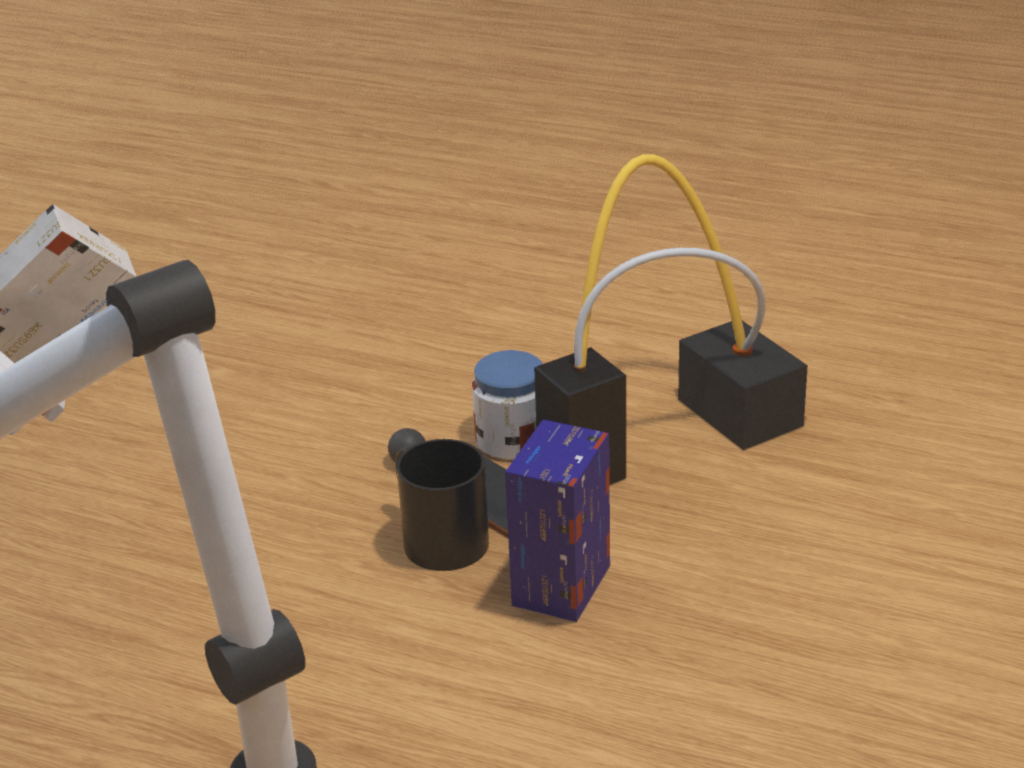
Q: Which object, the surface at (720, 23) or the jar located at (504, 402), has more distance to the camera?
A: the surface at (720, 23)
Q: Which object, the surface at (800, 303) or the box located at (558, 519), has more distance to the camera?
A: the surface at (800, 303)
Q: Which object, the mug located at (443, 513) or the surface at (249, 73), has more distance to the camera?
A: the surface at (249, 73)
